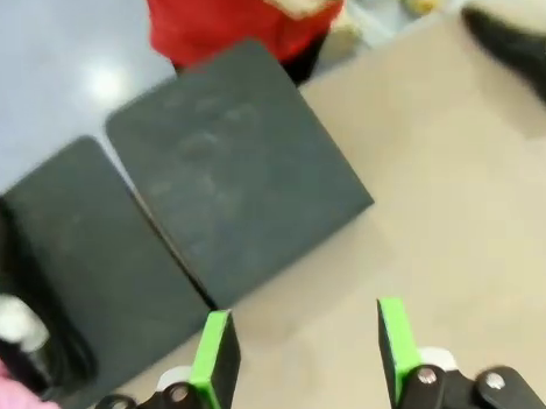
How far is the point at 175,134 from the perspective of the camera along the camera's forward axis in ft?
1.486

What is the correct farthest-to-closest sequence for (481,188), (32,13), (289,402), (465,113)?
1. (32,13)
2. (465,113)
3. (481,188)
4. (289,402)

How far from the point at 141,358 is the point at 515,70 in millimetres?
711

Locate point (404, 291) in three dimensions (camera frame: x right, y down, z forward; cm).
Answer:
(16.2, 10.8, 49.7)

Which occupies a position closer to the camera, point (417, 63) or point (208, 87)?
point (208, 87)

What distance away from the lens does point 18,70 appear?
69.99 inches

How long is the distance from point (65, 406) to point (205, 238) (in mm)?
249

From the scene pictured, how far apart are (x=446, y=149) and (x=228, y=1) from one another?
38.0 centimetres

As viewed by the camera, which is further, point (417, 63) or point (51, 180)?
point (417, 63)

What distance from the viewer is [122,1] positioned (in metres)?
1.916

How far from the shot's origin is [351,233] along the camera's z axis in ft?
1.717

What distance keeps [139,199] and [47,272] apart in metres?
0.131

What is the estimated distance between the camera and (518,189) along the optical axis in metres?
0.543

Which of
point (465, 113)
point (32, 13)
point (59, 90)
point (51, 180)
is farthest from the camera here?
point (32, 13)

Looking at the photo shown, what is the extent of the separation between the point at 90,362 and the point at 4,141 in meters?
1.664

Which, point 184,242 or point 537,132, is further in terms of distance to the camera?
point 537,132

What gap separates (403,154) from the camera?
0.562m

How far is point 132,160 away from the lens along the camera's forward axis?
441mm

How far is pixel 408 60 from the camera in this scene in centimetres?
62.2

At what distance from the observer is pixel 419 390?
3.56 inches

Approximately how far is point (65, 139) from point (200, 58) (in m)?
1.190

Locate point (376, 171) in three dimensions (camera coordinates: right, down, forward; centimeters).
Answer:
(13.8, -4.4, 55.3)

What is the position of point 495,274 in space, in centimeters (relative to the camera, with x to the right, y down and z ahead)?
(29.4, 9.3, 50.2)
